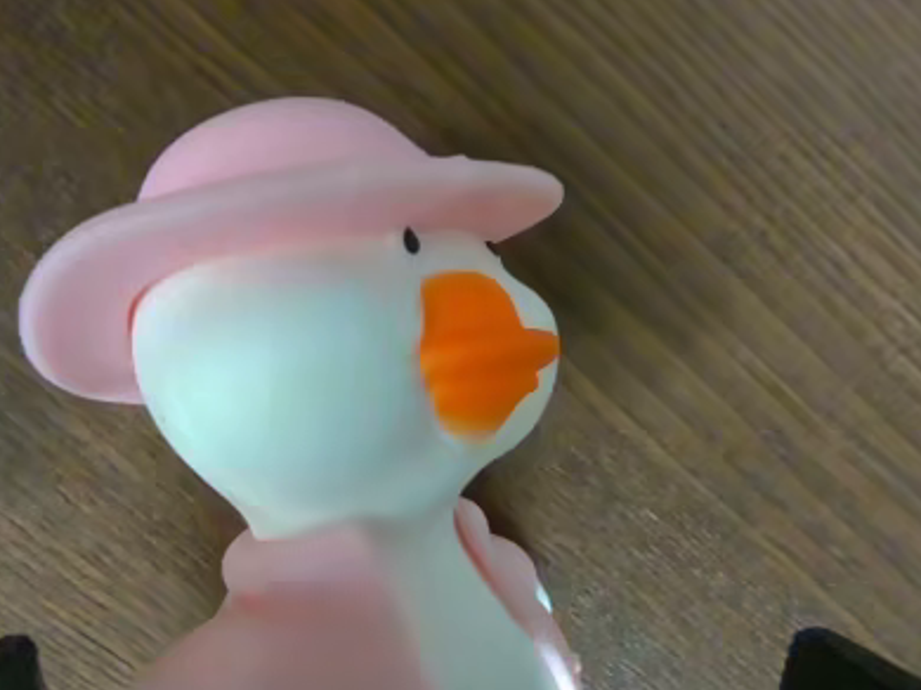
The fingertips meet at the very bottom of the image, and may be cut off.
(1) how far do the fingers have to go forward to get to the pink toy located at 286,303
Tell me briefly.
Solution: Looks like 8 mm.
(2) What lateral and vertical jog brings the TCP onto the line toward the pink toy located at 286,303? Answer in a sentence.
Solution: Jog 14 mm left and 46 mm up.
